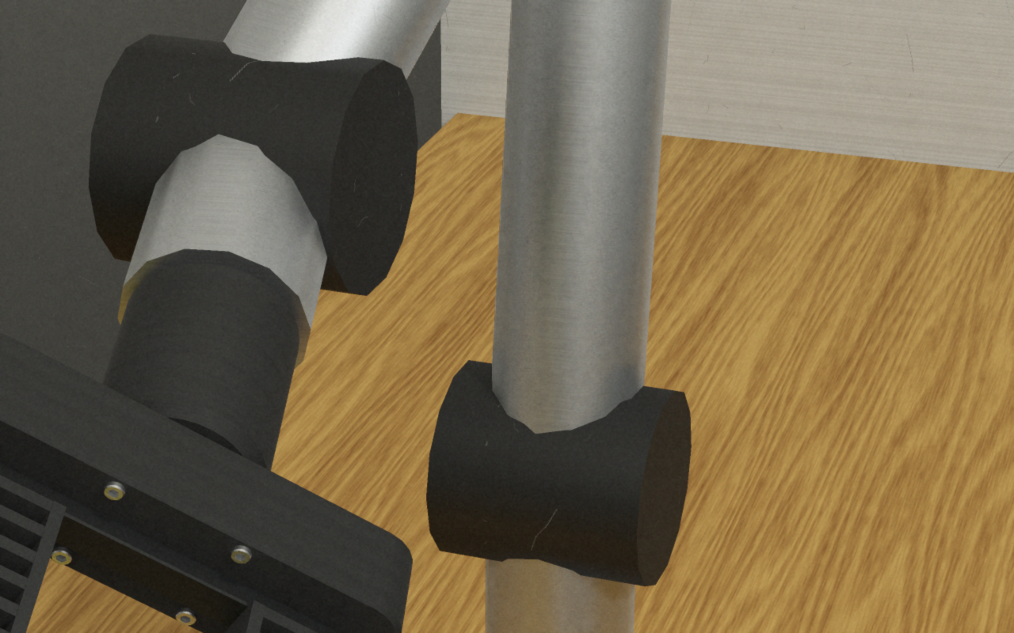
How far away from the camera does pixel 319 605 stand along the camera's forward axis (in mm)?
600

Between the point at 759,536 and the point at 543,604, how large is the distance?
0.369 meters

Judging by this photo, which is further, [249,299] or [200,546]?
[249,299]

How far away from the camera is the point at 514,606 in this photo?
32.95 inches

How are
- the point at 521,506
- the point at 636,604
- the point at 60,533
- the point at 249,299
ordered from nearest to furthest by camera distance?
the point at 60,533
the point at 249,299
the point at 521,506
the point at 636,604

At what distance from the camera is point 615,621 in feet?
2.765

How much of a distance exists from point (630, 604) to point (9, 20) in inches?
145.37

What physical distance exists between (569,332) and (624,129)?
0.068 metres

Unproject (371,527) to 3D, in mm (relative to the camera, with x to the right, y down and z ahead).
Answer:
(-33, 52, 614)

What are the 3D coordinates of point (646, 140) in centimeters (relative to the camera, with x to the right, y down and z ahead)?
(4.4, -5.6, 79.2)

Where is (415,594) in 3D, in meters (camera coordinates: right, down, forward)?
(-0.041, 0.126, 1.132)

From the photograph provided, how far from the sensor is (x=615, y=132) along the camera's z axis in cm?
78.4

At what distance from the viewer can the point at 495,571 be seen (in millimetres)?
840

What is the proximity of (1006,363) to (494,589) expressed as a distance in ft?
1.954

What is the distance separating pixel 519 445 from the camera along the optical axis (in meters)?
0.811

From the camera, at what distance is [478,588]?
1.137 meters

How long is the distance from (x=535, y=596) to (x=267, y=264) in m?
0.227

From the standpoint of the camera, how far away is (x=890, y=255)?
4.957ft

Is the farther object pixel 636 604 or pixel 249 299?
pixel 636 604

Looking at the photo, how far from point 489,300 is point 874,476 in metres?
0.294

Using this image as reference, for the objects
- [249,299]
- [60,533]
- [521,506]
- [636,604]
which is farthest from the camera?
[636,604]

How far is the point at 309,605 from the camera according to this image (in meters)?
0.600
